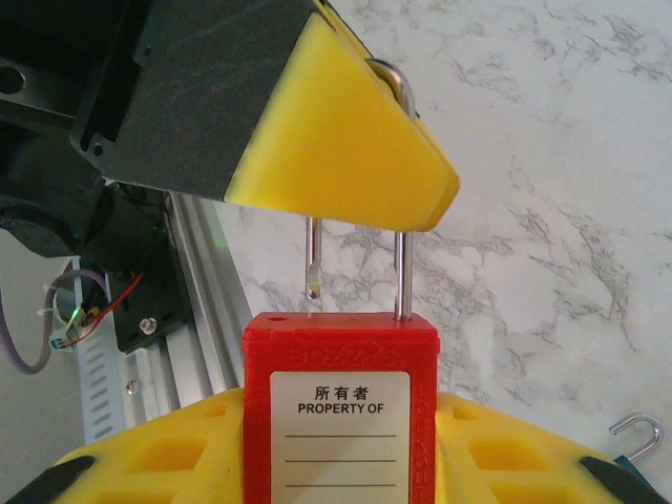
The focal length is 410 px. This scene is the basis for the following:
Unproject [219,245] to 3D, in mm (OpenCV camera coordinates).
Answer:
(-104, -9, 371)

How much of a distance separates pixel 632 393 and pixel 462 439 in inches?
8.55

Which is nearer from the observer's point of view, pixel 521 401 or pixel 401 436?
pixel 401 436

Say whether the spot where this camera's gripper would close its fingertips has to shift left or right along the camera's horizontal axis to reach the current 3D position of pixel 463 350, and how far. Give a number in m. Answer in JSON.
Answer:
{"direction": "right", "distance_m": 0.082}

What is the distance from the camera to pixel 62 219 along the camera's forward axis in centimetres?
28.2

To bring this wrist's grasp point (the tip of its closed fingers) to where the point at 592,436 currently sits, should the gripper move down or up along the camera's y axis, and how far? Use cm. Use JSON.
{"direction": "down", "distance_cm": 6.3}

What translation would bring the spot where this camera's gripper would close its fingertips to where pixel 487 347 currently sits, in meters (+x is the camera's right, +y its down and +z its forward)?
(0.096, 0.022, 0.168)

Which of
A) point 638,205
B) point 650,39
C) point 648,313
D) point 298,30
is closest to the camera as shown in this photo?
point 298,30

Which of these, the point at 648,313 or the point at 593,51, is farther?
the point at 593,51

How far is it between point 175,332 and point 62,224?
11.9 centimetres

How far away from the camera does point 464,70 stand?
361 millimetres

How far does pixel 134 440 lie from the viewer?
0.070 meters

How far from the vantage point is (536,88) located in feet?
1.081

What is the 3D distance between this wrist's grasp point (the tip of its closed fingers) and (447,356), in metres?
0.190

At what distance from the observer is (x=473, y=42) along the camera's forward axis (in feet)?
1.220

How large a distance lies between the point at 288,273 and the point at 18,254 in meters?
0.356

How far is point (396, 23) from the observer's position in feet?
1.362

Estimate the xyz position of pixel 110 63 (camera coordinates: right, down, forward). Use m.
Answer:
(-0.050, -0.043, 0.091)

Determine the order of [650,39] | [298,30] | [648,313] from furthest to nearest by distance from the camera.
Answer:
[650,39]
[648,313]
[298,30]

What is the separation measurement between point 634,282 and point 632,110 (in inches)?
5.26

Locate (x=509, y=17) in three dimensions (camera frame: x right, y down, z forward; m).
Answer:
(0.157, -0.215, 0.370)

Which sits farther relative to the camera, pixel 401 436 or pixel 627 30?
pixel 627 30

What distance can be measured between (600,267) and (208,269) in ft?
0.980

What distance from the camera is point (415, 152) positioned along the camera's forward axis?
0.076 meters

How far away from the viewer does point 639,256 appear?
0.254 metres

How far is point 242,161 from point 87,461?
54mm

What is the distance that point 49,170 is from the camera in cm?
27.2
